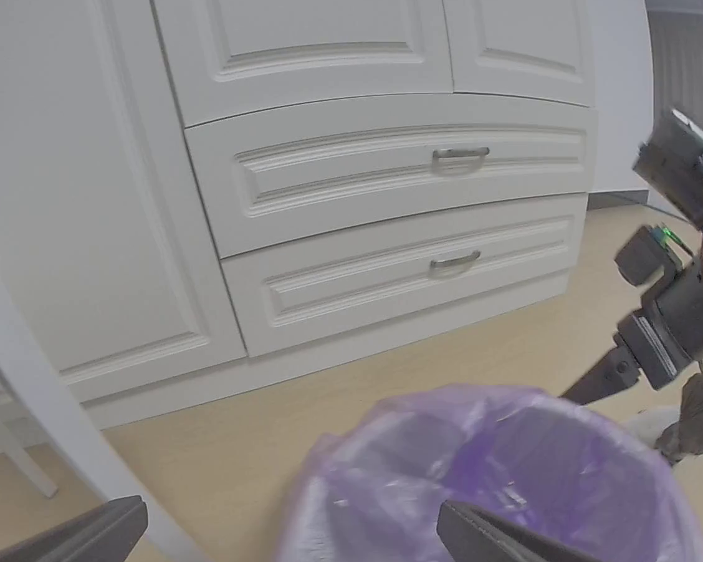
I'm trying to figure out if the point at column 434, row 323 or the point at column 191, row 98 is closer to the camera. Which? the point at column 191, row 98
So how far away from us is the point at column 491, row 276 in this picture? Report lengths in centimeters. 66 cm
please estimate depth for the point at column 291, row 345
Report lengths in centimeters. 54 cm
